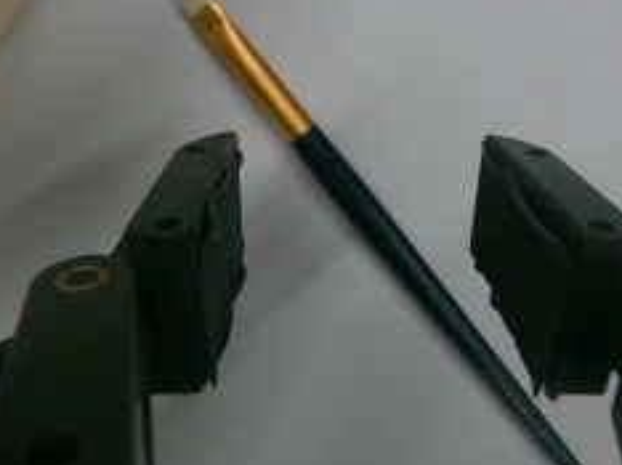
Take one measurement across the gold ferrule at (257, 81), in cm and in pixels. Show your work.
True span ≈ 3.6 cm
Endpoints: (201, 10), (300, 135)
Span in pixels = √((300 - 201)² + (135 - 10)²) = 159 px
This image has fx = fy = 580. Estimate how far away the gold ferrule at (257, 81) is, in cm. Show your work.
Depth = focal length · true span / span in pixels = 580 · 3.6 / 159 = 13.1 cm
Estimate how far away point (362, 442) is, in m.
0.13
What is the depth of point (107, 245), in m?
0.12
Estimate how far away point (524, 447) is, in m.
0.14
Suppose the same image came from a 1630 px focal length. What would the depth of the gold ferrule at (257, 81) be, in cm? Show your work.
Depth = focal length · true span / span in pixels = 1630 · 3.6 / 159 = 36.9 cm
